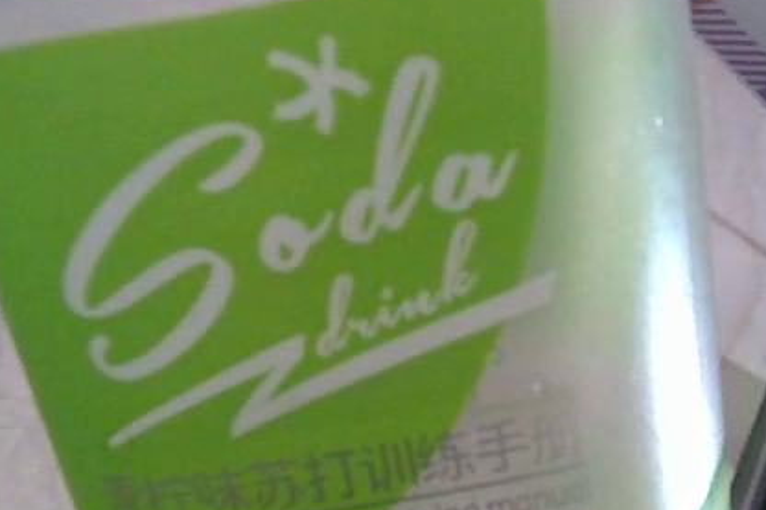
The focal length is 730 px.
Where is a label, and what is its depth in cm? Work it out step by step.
Location: (402, 501)
Edges: (35, 392), (706, 335)
Span in the image = √((706 - 35)² + (392 - 335)²) = 673 px
True span ≈ 5.2 cm
Depth = focal length · true span / span in the image = 730 · 5.2 / 673 = 5.6 cm
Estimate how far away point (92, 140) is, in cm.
4.7
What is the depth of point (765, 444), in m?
0.42
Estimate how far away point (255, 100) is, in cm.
4.8
